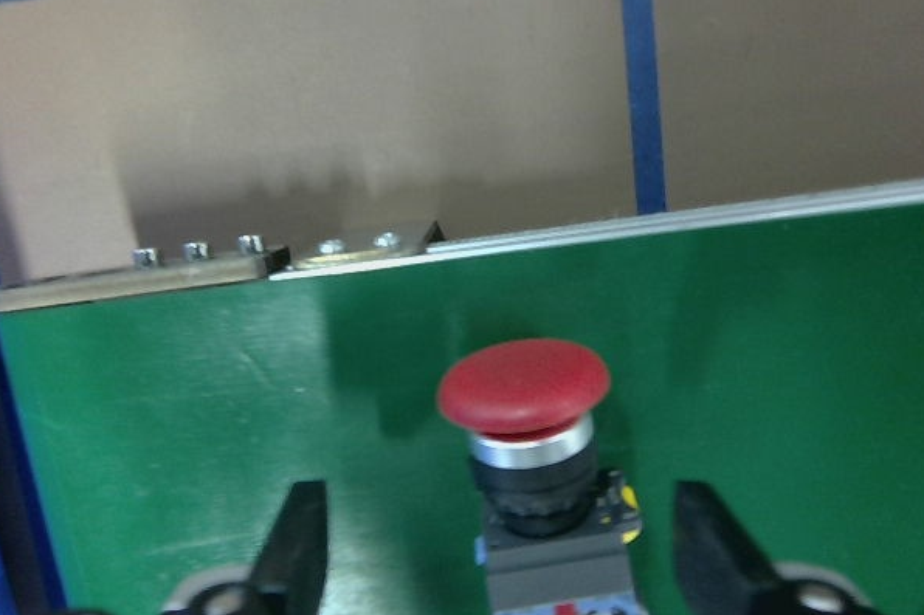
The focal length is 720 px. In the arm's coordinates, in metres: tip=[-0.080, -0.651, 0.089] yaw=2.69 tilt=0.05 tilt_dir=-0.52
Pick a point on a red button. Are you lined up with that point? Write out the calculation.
Red button: at (530, 386)
Spot straight below the gripper: (508, 495)
Gap right in the image ≈ 0.005 m
Gap up in the image ≈ 0.024 m
Image right, in the arm's axes = (cos(yaw), sin(yaw)) = (cos(2.69), sin(2.69)) = (-0.900, 0.436)
Image up, in the arm's axes = (-sin(yaw), cos(yaw)) = (-0.436, -0.900)
Move = gap right × image right + gap up × image up = 0.005 × (-0.900, 0.436) + 0.024 × (-0.436, -0.900) = (-0.015, -0.019) m
New position = tip + move = (-0.080, -0.651) + (-0.015, -0.019) = (-0.095, -0.670) m
Distance to move = √((-0.015)² + (-0.019)²) = 0.024 m
Lined up (within 0.02 m)? 0.024 ≥ 0.02, so no
